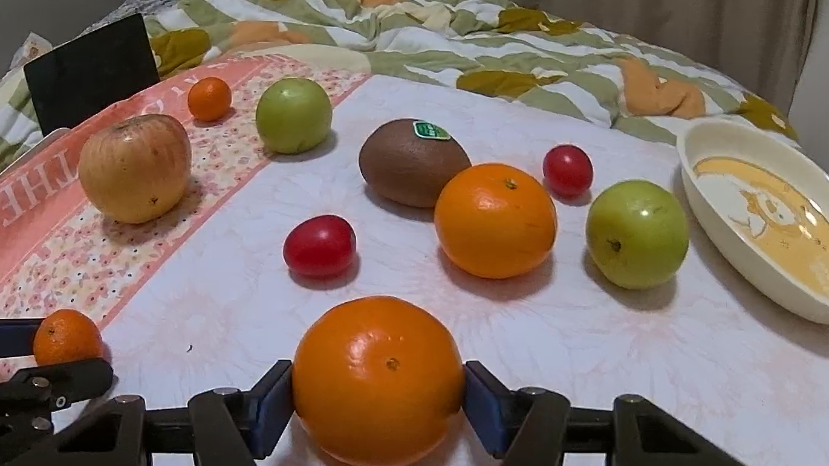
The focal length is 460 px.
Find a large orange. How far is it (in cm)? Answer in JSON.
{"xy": [377, 370], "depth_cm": 12.8}
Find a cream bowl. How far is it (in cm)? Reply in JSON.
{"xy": [710, 138], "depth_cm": 26.9}
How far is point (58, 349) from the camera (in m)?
0.157
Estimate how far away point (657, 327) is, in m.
0.186
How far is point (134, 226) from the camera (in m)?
0.253
